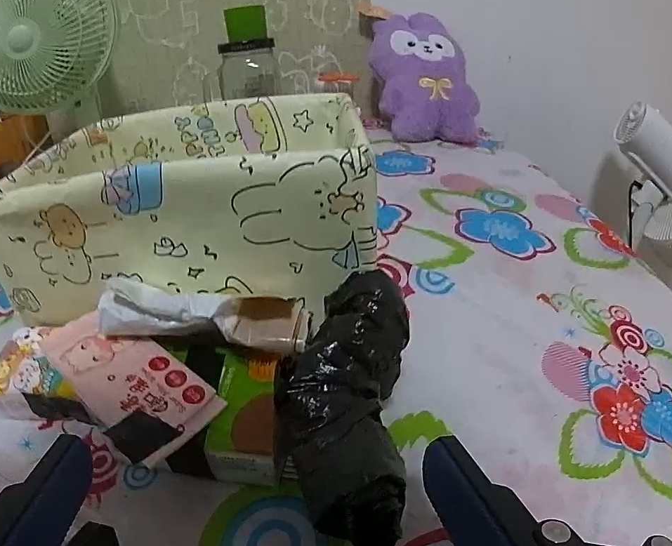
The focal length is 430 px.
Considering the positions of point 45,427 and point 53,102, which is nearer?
point 45,427

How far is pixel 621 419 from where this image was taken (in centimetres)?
16.3

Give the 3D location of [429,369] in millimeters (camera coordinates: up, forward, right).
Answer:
(-44, 195, 44)

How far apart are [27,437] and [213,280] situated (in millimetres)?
117

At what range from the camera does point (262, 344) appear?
16.1 centimetres

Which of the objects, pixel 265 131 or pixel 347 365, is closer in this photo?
pixel 347 365

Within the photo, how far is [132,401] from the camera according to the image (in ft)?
0.446

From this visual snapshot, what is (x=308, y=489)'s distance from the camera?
0.115 meters

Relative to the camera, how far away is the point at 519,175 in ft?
1.424

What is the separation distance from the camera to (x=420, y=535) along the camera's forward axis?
0.414 ft

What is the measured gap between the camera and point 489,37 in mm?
591

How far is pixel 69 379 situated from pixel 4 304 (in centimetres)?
17.2

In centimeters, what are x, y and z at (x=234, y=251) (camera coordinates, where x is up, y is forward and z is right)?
(0.9, 17.5, -4.2)

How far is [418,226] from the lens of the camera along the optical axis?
0.320 m

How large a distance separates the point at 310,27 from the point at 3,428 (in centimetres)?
62.6

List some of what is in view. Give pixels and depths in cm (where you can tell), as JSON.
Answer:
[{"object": "green desk fan", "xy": [36, 41], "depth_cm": 34.2}, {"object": "black plastic roll", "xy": [344, 401], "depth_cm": 13.5}, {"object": "glass jar", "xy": [246, 65]}, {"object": "purple plush", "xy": [425, 78], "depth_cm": 50.6}]

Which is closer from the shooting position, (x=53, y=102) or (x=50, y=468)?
(x=50, y=468)

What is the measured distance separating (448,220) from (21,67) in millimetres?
475
